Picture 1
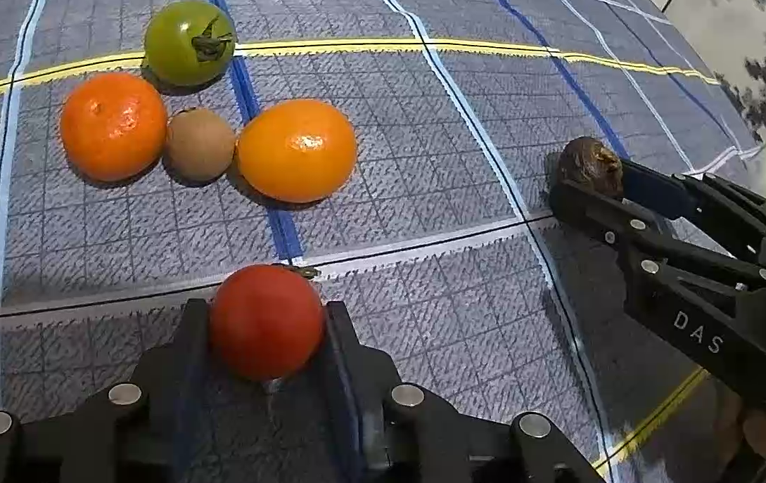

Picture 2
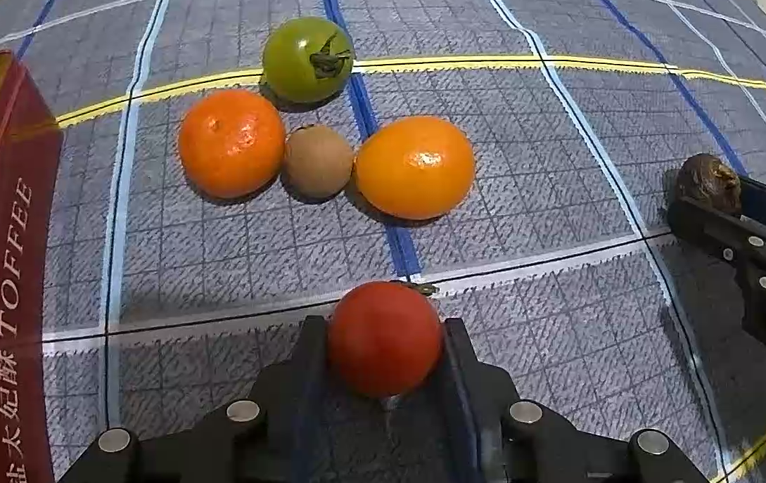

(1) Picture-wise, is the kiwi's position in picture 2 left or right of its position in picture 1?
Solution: right
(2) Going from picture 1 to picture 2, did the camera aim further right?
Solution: no
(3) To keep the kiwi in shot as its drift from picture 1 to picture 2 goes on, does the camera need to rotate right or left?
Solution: right
